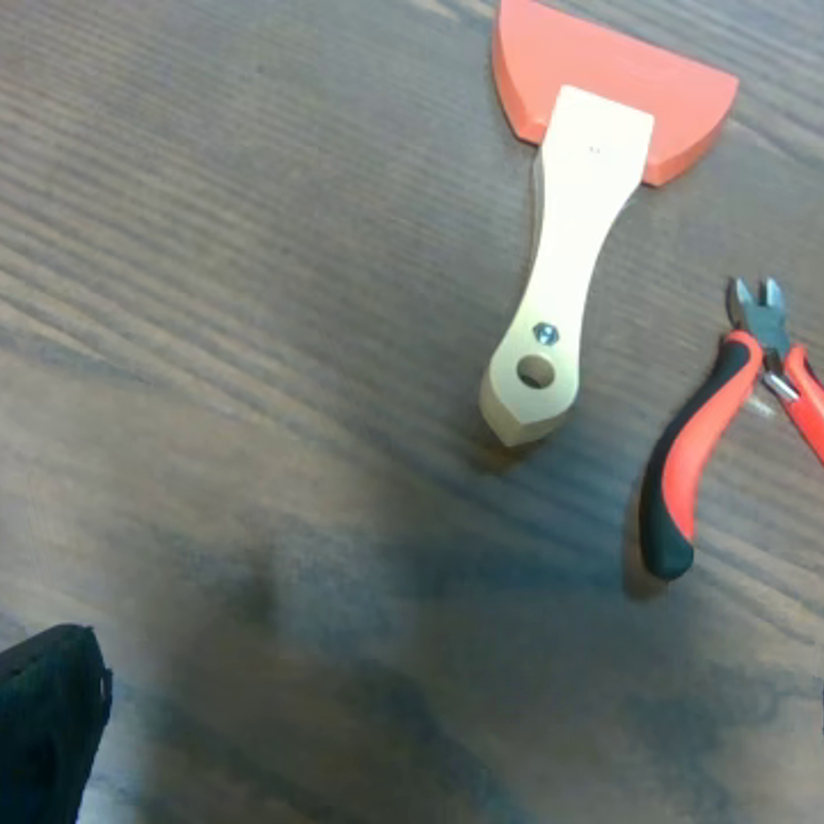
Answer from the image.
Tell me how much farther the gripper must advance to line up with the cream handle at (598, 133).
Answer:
0.19 meters
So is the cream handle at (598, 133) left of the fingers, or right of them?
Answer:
right
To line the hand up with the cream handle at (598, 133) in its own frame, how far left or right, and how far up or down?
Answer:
right by 0.04 meters; up by 0.05 meters
